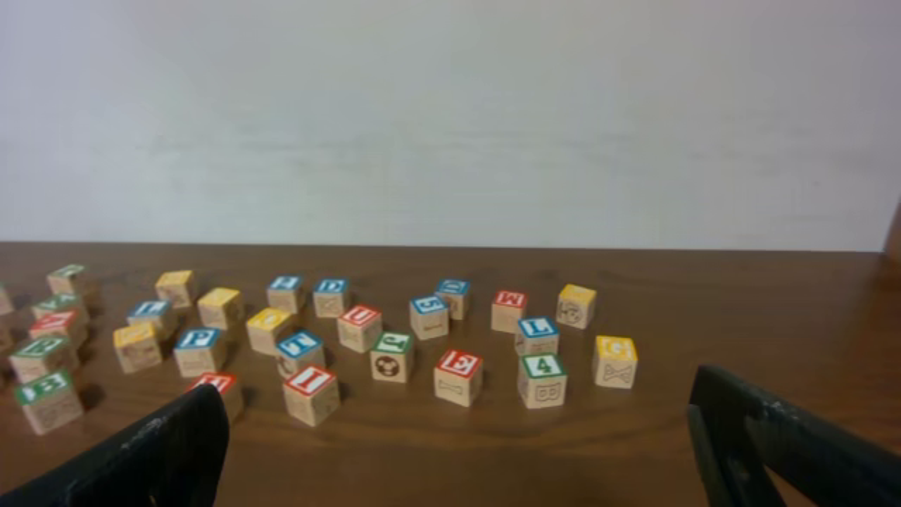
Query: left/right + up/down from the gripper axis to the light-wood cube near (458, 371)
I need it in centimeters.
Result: 0.8 to the right, 16.2 down
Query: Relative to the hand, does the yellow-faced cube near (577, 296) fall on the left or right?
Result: right
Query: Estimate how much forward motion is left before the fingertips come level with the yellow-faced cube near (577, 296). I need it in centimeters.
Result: 32.7
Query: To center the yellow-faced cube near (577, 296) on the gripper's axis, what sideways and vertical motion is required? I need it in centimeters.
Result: 13.0 to the right, 16.0 down
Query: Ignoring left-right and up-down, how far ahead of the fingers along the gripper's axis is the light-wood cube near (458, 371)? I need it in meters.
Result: 0.214
